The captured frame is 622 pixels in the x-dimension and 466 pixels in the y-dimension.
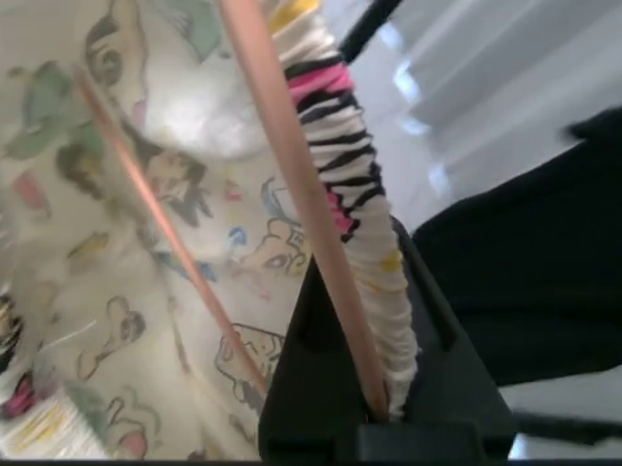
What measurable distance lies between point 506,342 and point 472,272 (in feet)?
0.414

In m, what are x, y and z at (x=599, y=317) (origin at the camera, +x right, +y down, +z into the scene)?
(0.238, 0.070, 0.334)

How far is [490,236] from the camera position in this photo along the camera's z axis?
0.527m

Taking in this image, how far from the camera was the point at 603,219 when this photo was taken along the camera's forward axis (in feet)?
1.346

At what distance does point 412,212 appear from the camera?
1.434 m

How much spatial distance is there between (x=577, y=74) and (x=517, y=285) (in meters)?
0.888

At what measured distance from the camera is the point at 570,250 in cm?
41.2

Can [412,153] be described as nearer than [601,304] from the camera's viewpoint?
No

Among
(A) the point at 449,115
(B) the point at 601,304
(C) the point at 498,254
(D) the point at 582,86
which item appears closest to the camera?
(B) the point at 601,304

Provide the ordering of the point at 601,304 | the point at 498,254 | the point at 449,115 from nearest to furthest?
the point at 601,304 < the point at 498,254 < the point at 449,115

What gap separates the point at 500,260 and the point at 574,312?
0.130 meters

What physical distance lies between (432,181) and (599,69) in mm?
622

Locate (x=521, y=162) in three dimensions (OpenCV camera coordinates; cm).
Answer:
(62.4, -21.0, 121.7)

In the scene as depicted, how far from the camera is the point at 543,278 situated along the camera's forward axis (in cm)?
40.7

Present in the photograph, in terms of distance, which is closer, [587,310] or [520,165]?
[587,310]

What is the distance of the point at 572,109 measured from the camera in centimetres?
105.7

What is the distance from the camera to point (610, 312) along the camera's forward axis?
331 mm

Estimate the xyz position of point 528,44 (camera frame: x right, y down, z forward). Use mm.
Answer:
(597, -519, 1123)

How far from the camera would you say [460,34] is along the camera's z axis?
1311 mm

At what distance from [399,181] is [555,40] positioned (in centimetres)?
60.2

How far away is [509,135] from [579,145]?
0.771m

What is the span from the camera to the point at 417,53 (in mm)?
1497

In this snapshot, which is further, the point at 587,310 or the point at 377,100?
the point at 377,100
